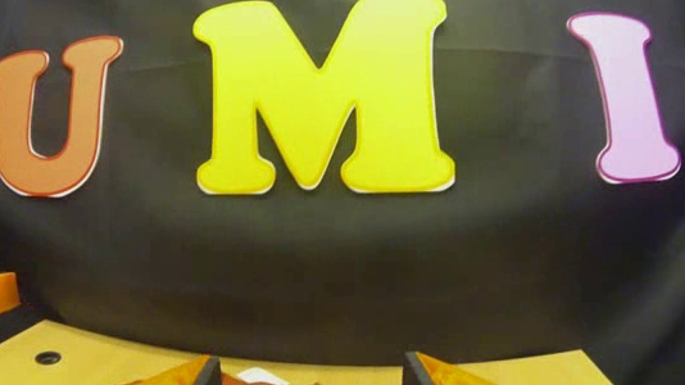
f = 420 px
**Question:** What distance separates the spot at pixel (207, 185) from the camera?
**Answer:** It's roughly 55.9 cm from the lens.

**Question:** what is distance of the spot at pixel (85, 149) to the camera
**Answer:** The depth is 55.6 cm.

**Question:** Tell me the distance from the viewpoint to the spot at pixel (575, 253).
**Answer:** The camera is 55.7 cm from the spot at pixel (575, 253).

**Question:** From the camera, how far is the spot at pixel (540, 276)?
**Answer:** About 56.9 cm from the camera.

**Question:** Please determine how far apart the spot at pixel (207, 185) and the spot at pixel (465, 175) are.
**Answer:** They're about 36.0 cm apart.

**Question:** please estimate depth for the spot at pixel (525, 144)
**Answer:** Depth: 53.0 cm.

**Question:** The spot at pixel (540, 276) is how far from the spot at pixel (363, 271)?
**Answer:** Roughly 27.7 cm in a straight line.

